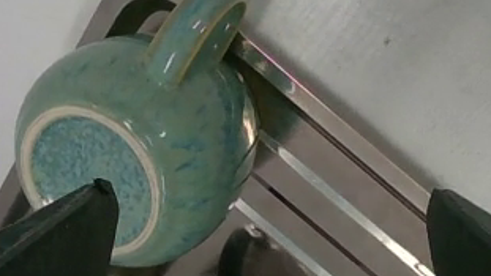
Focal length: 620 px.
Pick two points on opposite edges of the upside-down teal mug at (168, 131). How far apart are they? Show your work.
True size ≈ 11.1 cm
Opposite edges: (31, 205), (246, 90)
Size in the image = √((246 - 31)² + (205 - 90)²) = 244 px
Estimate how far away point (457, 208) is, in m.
0.12
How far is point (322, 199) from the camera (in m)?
0.33
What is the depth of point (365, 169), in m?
0.31
